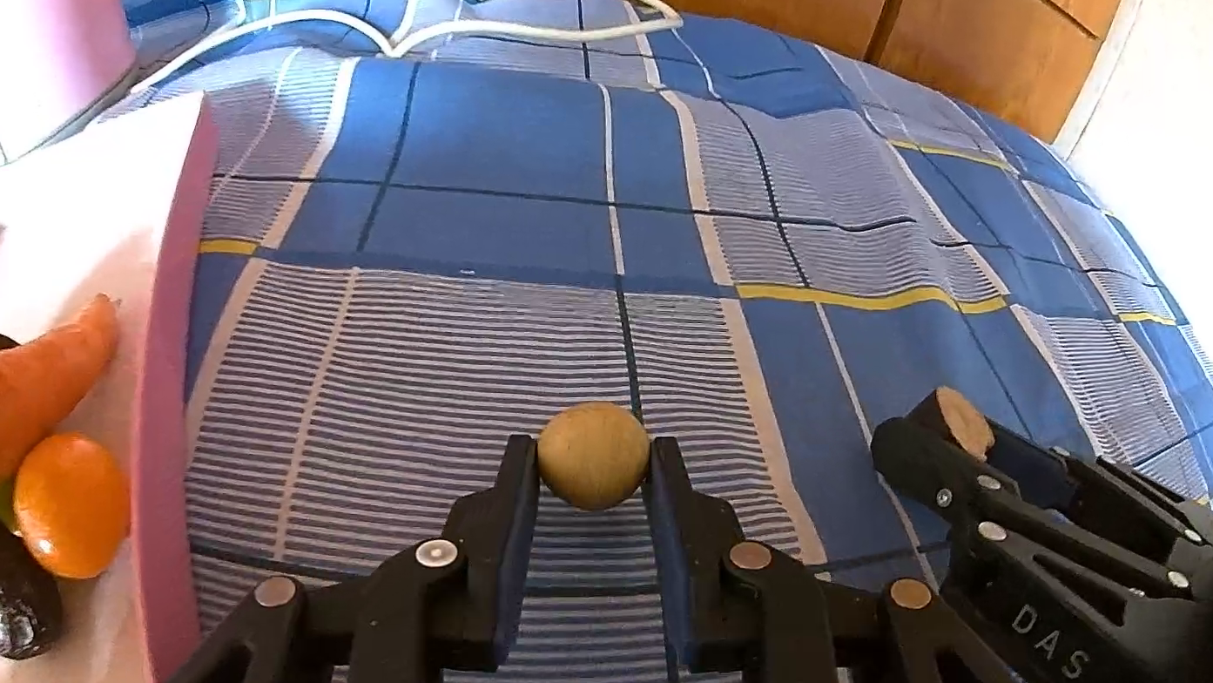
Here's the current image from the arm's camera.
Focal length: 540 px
Quick one: depth of the blue checked cloth? Answer in millimeters. Return JSON. Answer: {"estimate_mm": 223}
What's the depth to the small round yellow-brown fruit? Answer in millimeters. Return JSON. Answer: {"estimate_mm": 109}
Can I get the width of the small round yellow-brown fruit? Answer in millimeters. Return JSON. Answer: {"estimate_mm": 24}
